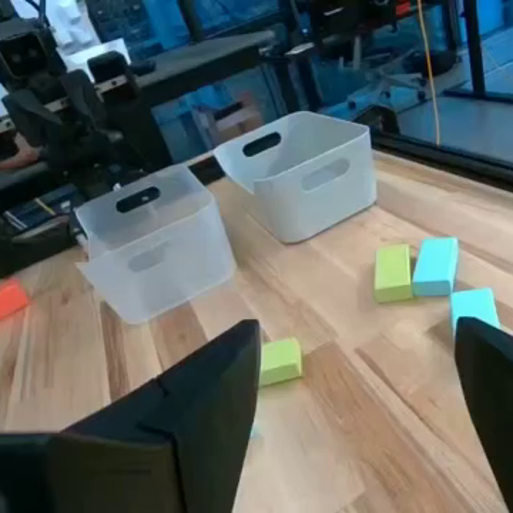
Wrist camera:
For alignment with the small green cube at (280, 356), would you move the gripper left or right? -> Left
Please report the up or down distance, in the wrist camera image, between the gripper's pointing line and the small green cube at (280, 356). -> Down 129 mm
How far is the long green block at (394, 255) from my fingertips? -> About 298 mm
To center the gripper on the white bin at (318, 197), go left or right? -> Left
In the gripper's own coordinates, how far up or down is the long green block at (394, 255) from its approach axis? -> Down 84 mm
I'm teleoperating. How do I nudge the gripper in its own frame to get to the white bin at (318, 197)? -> Left 13 mm, down 54 mm, forward 377 mm
